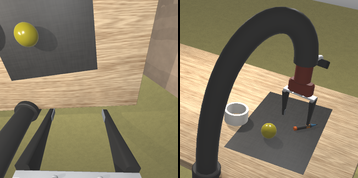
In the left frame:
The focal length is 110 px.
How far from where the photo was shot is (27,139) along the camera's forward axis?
4.928 feet

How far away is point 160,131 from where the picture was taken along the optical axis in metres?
1.540

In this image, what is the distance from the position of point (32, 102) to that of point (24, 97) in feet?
0.110

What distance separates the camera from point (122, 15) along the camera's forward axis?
11.20 inches

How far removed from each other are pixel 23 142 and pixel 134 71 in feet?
5.992

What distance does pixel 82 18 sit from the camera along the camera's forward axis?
0.916 ft

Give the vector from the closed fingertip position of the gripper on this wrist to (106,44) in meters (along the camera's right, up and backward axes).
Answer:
(0.065, 0.160, -0.145)

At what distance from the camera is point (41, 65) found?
326 mm

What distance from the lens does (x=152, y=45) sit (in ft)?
2.029

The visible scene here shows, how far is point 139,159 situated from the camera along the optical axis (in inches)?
71.97

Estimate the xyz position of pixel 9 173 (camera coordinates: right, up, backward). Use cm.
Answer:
(-152.3, -161.0, -191.7)

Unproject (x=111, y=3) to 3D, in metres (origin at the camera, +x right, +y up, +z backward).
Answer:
(0.051, 0.208, -0.271)

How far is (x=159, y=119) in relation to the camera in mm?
1435

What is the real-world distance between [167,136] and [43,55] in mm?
1884

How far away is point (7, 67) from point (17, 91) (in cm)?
8.9

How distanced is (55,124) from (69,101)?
3.731ft

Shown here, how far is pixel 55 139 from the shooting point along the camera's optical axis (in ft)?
5.025

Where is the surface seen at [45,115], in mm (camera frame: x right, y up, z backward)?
(-552, -328, -1308)

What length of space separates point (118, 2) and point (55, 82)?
0.276 metres
